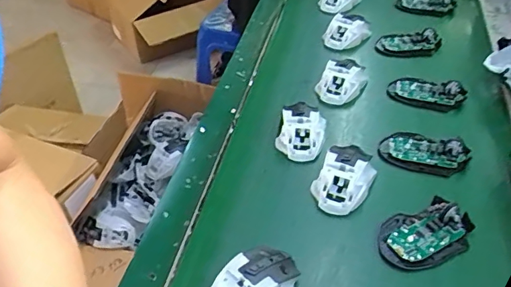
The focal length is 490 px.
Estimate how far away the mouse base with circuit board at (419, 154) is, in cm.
66.0
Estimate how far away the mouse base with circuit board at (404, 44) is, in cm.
87.0
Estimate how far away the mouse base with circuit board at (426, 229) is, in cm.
55.6
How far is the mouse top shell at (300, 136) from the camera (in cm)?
68.6
